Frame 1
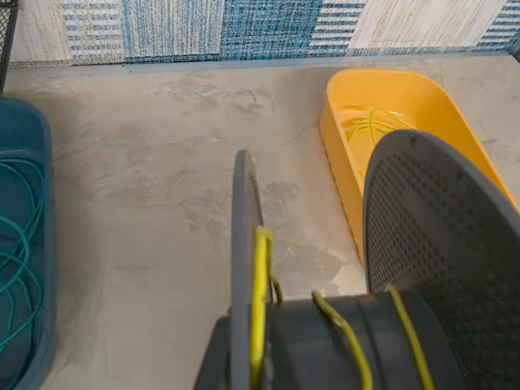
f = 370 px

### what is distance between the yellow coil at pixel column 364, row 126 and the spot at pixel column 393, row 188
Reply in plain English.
My estimate is 0.342 metres.

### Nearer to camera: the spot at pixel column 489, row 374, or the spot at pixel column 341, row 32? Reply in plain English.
The spot at pixel column 489, row 374 is closest.

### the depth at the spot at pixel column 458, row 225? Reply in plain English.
Its depth is about 0.118 metres.

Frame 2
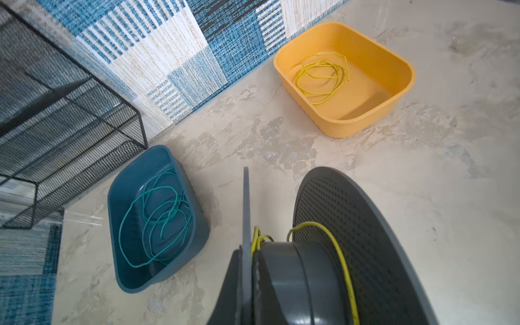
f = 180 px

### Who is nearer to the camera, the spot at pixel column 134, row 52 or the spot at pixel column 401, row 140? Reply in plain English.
The spot at pixel column 401, row 140, I think.

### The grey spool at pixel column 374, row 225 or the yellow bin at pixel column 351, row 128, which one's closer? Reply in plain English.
The grey spool, I think.

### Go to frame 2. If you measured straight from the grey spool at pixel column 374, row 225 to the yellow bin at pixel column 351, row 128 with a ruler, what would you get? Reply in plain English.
The distance is about 0.254 metres.

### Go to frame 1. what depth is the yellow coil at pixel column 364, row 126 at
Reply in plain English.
It's about 0.478 metres away.

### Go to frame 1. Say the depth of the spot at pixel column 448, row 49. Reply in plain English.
0.631 metres.

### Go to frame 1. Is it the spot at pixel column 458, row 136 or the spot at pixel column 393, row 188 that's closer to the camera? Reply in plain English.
Going with the spot at pixel column 393, row 188.

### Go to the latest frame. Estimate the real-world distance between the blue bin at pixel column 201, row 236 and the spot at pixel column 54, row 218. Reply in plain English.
I'd say 0.552 metres.

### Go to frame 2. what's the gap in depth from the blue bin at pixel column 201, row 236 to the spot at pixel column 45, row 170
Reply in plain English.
0.147 metres more distance.

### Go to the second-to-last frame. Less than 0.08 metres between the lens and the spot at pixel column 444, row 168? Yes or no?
no

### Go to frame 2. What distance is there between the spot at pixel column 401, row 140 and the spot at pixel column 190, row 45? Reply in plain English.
0.478 metres

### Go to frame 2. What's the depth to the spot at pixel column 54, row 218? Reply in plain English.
Somewhere near 0.541 metres.

